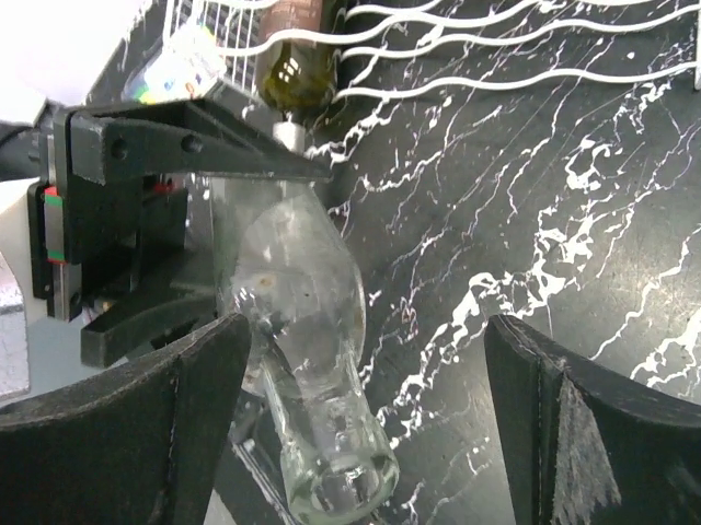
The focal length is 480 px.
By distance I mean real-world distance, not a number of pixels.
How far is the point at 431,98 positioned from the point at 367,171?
86 mm

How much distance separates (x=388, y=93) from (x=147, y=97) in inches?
12.34

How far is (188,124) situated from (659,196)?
31.5 cm

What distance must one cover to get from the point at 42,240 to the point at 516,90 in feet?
1.140

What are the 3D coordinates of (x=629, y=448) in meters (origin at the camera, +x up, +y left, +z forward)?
(-0.025, -0.038, 0.061)

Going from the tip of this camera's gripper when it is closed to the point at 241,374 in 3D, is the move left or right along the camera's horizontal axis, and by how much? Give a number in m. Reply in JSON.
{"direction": "left", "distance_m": 0.038}

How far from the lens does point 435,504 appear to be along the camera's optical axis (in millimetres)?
379

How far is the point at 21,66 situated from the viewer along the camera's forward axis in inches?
25.02

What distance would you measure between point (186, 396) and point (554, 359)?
3.15 inches

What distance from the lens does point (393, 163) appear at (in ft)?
1.419

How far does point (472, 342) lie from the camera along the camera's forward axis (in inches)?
14.93

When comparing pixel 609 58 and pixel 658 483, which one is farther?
pixel 609 58

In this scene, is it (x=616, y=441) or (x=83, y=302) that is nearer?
(x=616, y=441)

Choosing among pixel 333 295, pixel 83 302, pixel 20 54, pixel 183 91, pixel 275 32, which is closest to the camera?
pixel 333 295

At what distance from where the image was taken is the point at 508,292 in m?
0.370

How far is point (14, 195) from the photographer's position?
0.620ft

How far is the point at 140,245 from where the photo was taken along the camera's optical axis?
0.802 feet

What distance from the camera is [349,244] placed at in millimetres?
445

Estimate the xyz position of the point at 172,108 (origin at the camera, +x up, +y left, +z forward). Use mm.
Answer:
(72, 83, 230)

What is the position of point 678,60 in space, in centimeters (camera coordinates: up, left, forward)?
(14.9, -24.1, 32.8)

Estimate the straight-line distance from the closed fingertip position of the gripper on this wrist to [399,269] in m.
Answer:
0.272

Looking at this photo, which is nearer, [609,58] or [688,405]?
[688,405]

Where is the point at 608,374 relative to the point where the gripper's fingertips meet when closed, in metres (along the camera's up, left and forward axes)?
(-0.003, -0.044, -0.062)

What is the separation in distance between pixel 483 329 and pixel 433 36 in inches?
10.50

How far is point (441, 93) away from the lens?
0.417 metres

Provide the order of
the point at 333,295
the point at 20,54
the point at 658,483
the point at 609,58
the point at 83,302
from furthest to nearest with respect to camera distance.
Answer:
the point at 20,54 > the point at 609,58 > the point at 83,302 > the point at 333,295 > the point at 658,483

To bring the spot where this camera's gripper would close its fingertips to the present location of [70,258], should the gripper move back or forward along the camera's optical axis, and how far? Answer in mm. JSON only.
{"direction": "forward", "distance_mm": 47}
